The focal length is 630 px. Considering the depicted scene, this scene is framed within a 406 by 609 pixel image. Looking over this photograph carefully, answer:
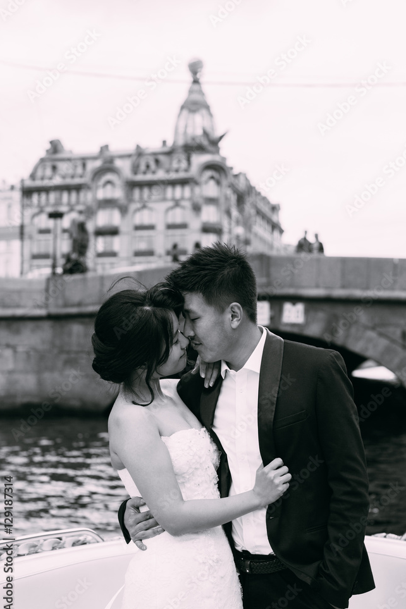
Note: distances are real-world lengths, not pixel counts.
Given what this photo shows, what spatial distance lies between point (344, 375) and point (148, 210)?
48.1 meters

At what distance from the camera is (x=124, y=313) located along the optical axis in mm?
1849

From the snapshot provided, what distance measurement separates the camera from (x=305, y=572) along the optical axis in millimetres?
1670

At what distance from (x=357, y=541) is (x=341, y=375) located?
44 centimetres

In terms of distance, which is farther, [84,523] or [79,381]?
[79,381]

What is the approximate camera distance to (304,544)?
1683mm

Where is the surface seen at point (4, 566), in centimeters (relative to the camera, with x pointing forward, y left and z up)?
(242, 76, -101)

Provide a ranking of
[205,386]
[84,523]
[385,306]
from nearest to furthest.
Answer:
[205,386], [84,523], [385,306]

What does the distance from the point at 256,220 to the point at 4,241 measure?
2233cm

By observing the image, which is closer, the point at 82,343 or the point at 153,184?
the point at 82,343

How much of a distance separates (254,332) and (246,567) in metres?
0.68

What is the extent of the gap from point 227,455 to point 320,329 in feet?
31.5

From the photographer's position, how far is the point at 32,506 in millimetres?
7004

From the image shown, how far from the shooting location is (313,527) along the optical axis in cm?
171

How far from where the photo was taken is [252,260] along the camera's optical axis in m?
11.0

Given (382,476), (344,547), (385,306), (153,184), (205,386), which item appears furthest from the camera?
(153,184)

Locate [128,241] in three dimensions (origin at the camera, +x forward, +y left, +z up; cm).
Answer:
(4867, 581, 486)

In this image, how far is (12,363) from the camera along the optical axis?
1255 cm

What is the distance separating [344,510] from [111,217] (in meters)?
48.7

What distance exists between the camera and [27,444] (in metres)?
9.89

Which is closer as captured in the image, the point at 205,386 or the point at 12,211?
the point at 205,386

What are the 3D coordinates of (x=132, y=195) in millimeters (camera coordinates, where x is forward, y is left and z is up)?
(49484, 5562, 8581)

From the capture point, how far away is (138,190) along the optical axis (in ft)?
162
